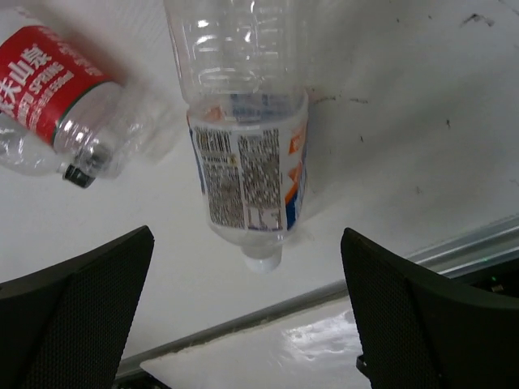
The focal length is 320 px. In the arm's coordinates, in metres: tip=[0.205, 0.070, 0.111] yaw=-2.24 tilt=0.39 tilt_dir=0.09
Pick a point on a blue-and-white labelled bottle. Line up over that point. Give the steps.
Blue-and-white labelled bottle: pixel (251, 178)
Spot straight below the gripper: (267, 193)
Error right in the image ≈ -0.009 m
Error up in the image ≈ 0.008 m
Image right, in the arm's axes = (cos(yaw), sin(yaw)) = (cos(-2.24), sin(-2.24)) = (-0.620, -0.784)
Image up, in the arm's axes = (-sin(yaw), cos(yaw)) = (0.784, -0.620)
Move = error right × image right + error up × image up = -0.009 × (-0.620, -0.784) + 0.008 × (0.784, -0.620) = (0.012, 0.002) m
Target = tip + move = (0.205, 0.070) + (0.012, 0.002) = (0.217, 0.072) m
Length of the move = √(0.012² + 0.002²) = 0.012 m
Lined up before moving (within 0.02 m)? 0.012 < 0.02, so yes
